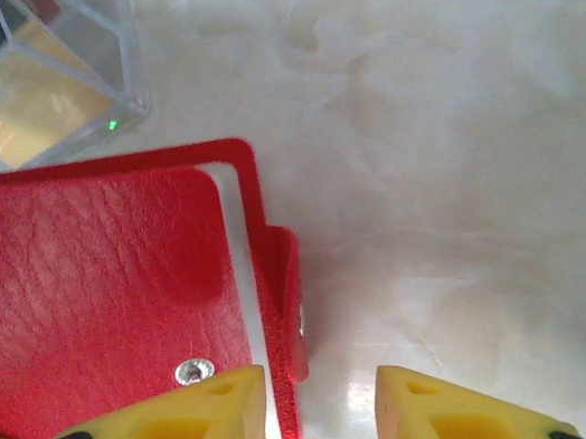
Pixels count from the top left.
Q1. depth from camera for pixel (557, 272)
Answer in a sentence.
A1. Seen from the camera, pixel (557, 272) lies at a depth of 10.1 cm.

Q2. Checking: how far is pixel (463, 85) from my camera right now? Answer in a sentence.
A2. The range from the camera to pixel (463, 85) is 10.9 cm.

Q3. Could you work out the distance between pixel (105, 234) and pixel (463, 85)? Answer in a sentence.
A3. A string stretched from pixel (105, 234) to pixel (463, 85) would measure 9.2 cm.

